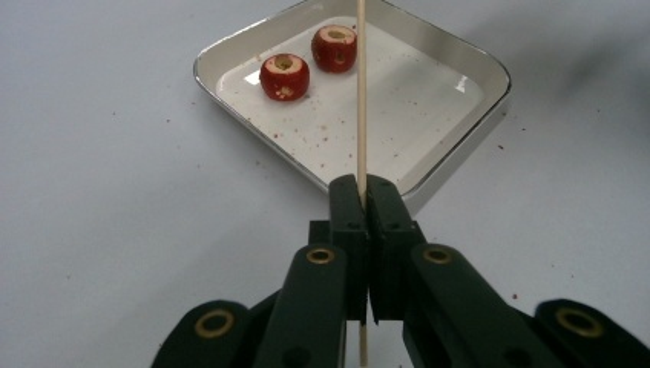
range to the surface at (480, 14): 278 mm
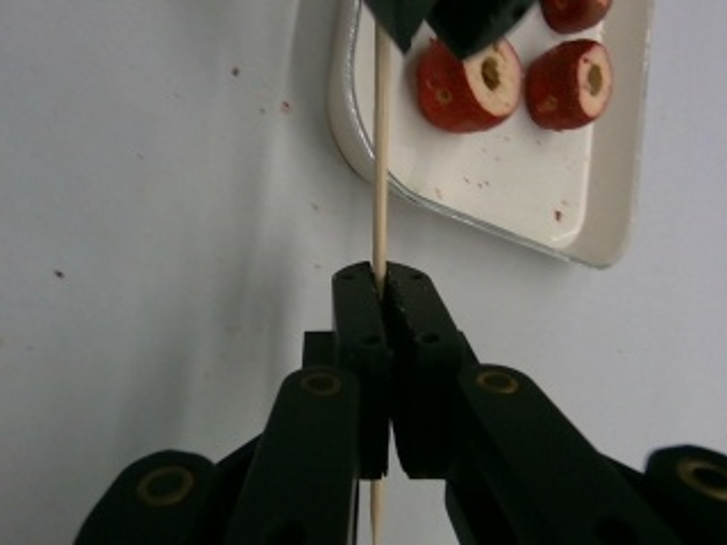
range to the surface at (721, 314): 332 mm
